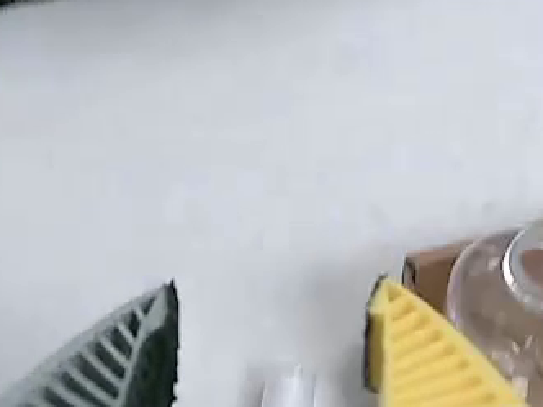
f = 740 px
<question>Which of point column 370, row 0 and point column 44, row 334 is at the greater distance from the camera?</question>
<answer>point column 370, row 0</answer>
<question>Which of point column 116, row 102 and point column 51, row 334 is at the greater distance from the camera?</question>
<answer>point column 116, row 102</answer>
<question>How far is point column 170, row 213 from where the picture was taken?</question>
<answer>33.1 centimetres</answer>
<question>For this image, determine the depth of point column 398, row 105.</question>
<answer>33.7 centimetres</answer>
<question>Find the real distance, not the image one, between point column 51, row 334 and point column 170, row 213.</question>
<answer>7.2 centimetres</answer>
